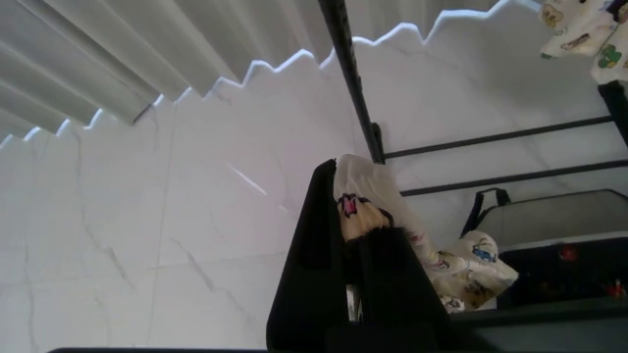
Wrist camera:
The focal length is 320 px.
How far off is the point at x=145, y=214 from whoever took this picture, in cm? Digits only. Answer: 133.5
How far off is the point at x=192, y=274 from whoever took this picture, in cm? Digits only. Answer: 117.9
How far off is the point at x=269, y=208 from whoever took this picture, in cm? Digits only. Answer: 118.6
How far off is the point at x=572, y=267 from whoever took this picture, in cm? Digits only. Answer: 65.7
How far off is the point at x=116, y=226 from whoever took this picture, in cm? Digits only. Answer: 135.4
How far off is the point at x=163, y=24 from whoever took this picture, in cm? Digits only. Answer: 112.4
